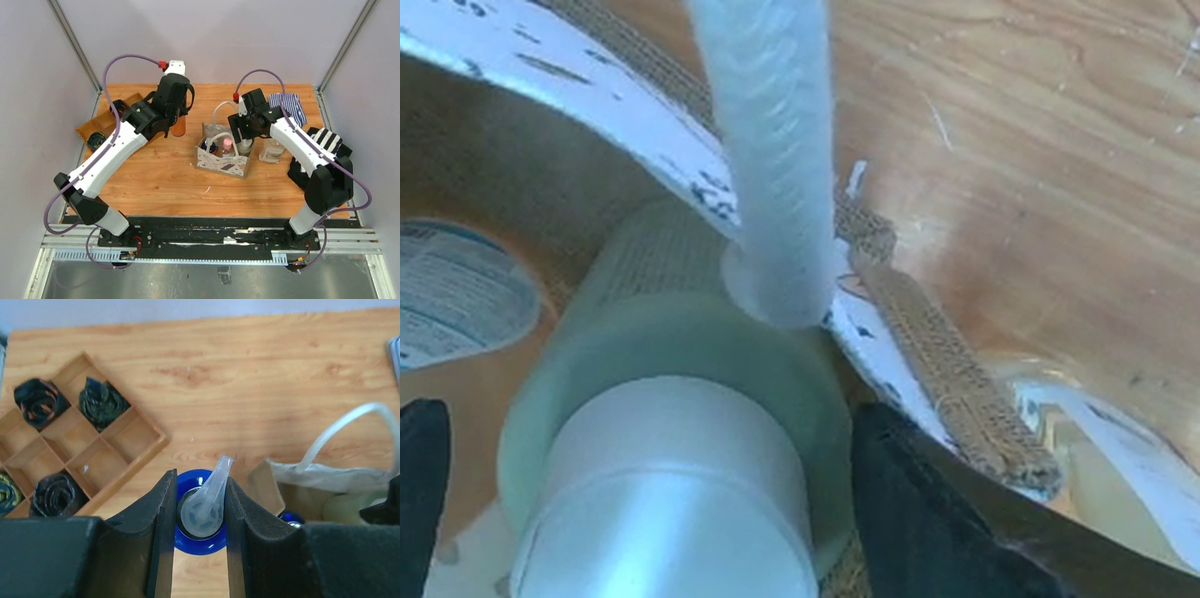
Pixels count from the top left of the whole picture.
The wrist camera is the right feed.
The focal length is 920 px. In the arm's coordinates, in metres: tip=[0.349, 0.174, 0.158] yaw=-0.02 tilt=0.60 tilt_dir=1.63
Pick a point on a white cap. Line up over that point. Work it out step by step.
White cap: at (665, 561)
Where the gripper would land: (647, 427)
Gap right in the picture ≈ 0.004 m
Gap up in the picture ≈ -0.015 m
Picture right, in the arm's axes = (cos(yaw), sin(yaw)) = (cos(-0.02), sin(-0.02)) = (1.000, -0.020)
Picture up, in the arm's axes = (-sin(yaw), cos(yaw)) = (0.020, 1.000)
Move = gap right × picture right + gap up × picture up = 0.004 × (1.000, -0.020) + (-0.015) × (0.020, 1.000) = (0.004, -0.015) m
Target = tip + move = (0.349, 0.174) + (0.004, -0.015) = (0.353, 0.159) m
Distance to move = √(0.004² + (-0.015)²) = 0.016 m
Lined up before the move (within 0.02 m)? 0.016 < 0.02, so yes
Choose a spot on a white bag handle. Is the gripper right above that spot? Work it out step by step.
White bag handle: at (730, 29)
Where the gripper would land: (647, 427)
Gap right in the picture ≈ 0.013 m
Gap up in the picture ≈ 0.059 m
Picture right, in the arm's axes = (cos(yaw), sin(yaw)) = (cos(-0.02), sin(-0.02)) = (1.000, -0.020)
Picture up, in the arm's axes = (-sin(yaw), cos(yaw)) = (0.020, 1.000)
Move = gap right × picture right + gap up × picture up = 0.013 × (1.000, -0.020) + 0.059 × (0.020, 1.000) = (0.014, 0.059) m
Target = tip + move = (0.349, 0.174) + (0.014, 0.059) = (0.363, 0.233) m
Distance to move = √(0.014² + 0.059²) = 0.061 m
Lined up (within 0.02 m)? 0.061 ≥ 0.02, so no
